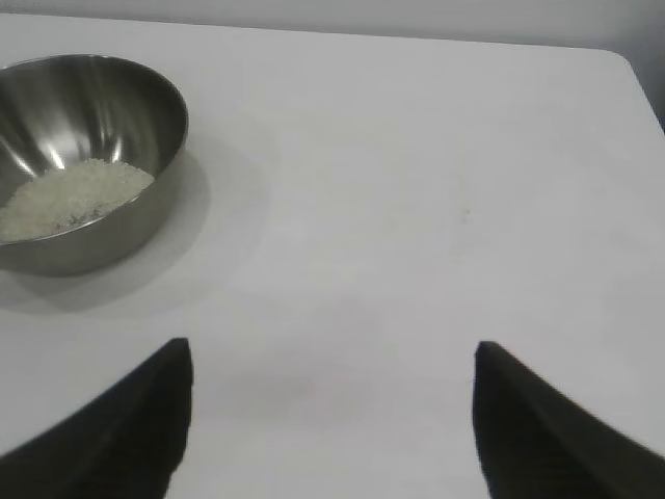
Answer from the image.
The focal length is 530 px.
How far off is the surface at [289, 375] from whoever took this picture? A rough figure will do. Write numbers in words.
thirty-five centimetres
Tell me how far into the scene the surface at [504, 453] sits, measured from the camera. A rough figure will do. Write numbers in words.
ten centimetres
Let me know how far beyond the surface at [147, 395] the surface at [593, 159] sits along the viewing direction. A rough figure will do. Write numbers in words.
forty-one centimetres
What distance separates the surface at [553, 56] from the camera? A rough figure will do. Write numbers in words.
sixty-two centimetres
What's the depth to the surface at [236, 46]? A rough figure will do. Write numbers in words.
sixty-three centimetres
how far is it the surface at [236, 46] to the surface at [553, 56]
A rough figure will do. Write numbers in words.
thirty-seven centimetres
